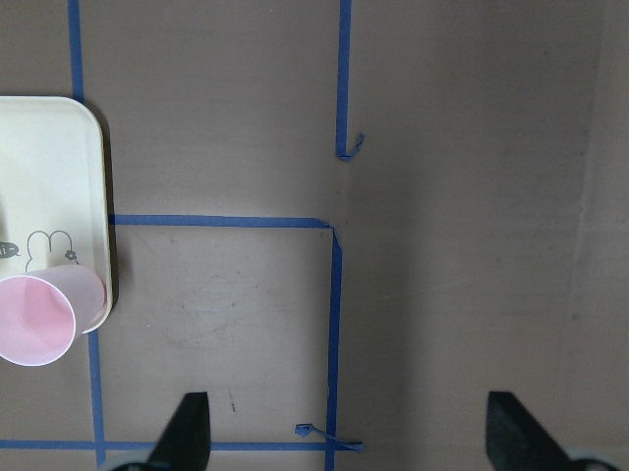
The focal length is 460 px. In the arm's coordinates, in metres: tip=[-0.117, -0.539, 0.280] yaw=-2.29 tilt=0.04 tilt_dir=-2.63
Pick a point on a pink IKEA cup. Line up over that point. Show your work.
Pink IKEA cup: at (49, 304)
Going straight down, the gripper lands at: (320, 259)
Offset right in the picture ≈ -0.262 m
Offset up in the picture ≈ -0.038 m
Picture right, in the arm's axes = (cos(yaw), sin(yaw)) = (cos(-2.29), sin(-2.29)) = (-0.659, -0.752)
Picture up, in the arm's axes = (-sin(yaw), cos(yaw)) = (0.752, -0.659)
Move = offset right × picture right + offset up × picture up = -0.262 × (-0.659, -0.752) + (-0.038) × (0.752, -0.659) = (0.144, 0.222) m
Target = tip + move = (-0.117, -0.539) + (0.144, 0.222) = (0.027, -0.317) m
Distance to move = √(0.144² + 0.222²) = 0.265 m
Lined up before the move (within 0.02 m)? 0.265 ≥ 0.02, so no
